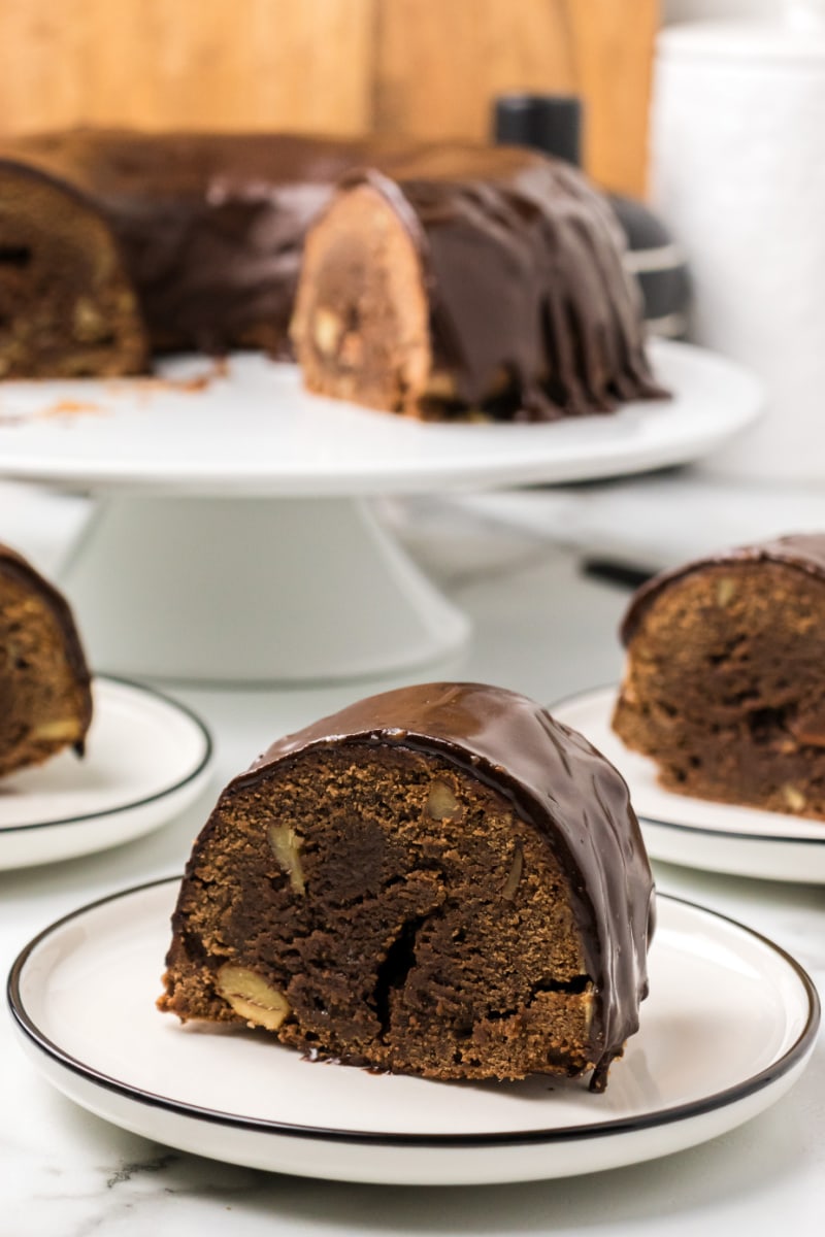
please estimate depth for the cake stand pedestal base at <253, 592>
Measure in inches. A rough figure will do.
Approx. 40 in.
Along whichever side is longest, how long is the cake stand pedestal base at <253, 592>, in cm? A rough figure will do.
Approx. 14 cm.
